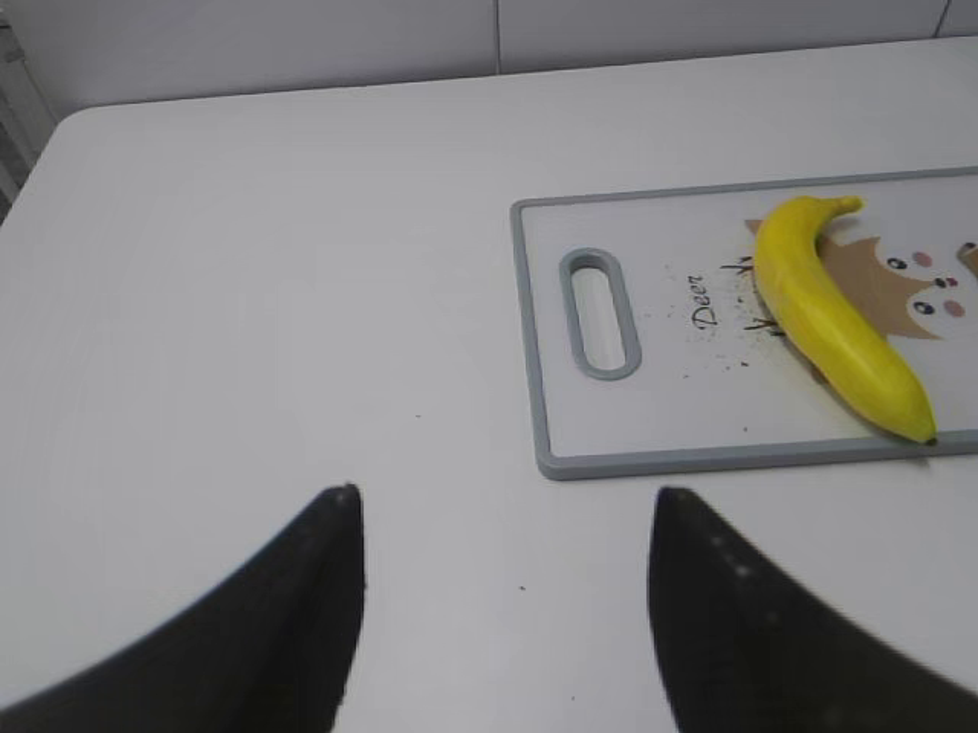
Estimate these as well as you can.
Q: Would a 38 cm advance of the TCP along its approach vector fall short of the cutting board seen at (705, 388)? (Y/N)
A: N
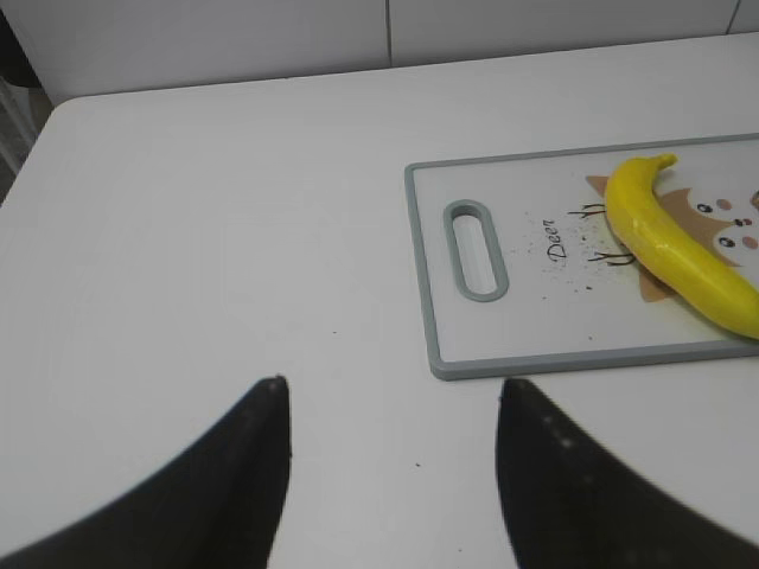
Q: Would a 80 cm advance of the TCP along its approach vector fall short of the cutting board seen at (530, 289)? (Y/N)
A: N
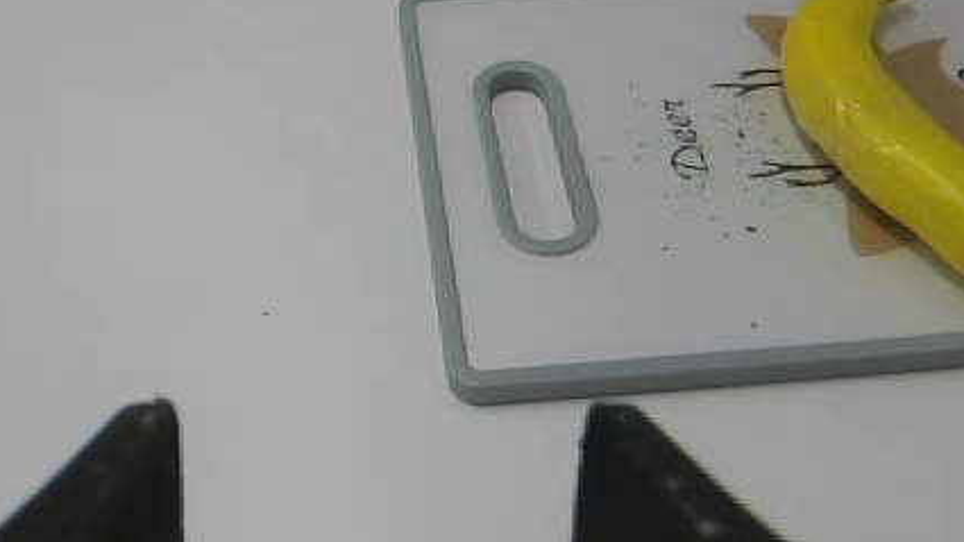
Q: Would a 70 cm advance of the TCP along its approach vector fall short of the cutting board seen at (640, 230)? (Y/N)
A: N
